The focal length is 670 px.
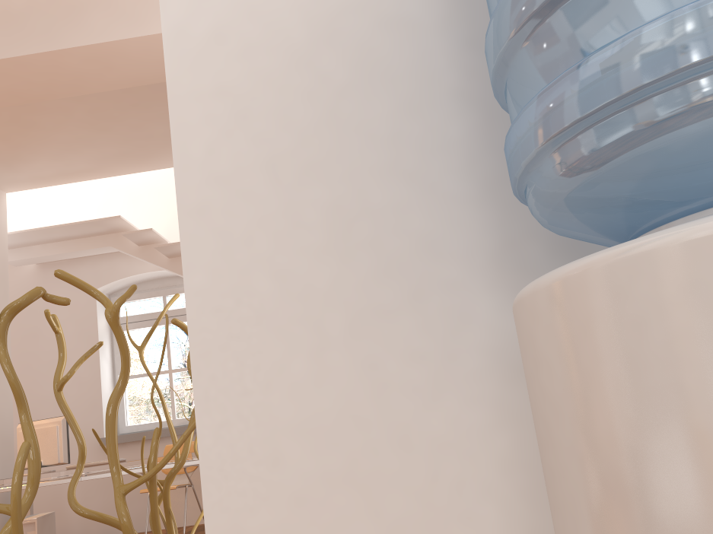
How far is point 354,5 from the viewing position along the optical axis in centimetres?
88

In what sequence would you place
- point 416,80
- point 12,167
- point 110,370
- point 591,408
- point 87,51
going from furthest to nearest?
point 110,370 > point 12,167 > point 87,51 > point 416,80 > point 591,408

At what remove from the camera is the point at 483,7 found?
2.87 ft

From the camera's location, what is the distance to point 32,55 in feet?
12.1

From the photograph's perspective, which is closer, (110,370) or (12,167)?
(12,167)

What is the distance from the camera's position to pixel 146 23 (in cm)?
368

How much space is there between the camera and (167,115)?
5.41m

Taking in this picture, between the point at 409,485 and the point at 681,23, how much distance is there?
0.54 meters

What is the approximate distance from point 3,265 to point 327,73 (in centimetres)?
626

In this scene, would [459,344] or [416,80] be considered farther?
[416,80]

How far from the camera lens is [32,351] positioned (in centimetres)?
737

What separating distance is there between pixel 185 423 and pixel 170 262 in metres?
1.88

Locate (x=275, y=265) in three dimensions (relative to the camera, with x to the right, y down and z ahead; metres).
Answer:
(-0.10, 0.00, 0.82)

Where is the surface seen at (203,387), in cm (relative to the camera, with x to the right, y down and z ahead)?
(-18, 14, 79)

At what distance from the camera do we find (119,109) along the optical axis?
5.22 meters

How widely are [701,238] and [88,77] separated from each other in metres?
4.17

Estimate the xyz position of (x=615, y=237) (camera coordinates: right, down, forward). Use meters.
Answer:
(0.21, -0.02, 0.56)

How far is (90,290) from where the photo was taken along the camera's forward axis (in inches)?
42.5

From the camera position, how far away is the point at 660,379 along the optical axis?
390mm

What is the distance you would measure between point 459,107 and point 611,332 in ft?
1.61

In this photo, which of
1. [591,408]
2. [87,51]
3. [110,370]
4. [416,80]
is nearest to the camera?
[591,408]

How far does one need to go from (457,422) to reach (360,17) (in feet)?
1.72

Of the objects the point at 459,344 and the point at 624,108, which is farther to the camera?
the point at 459,344
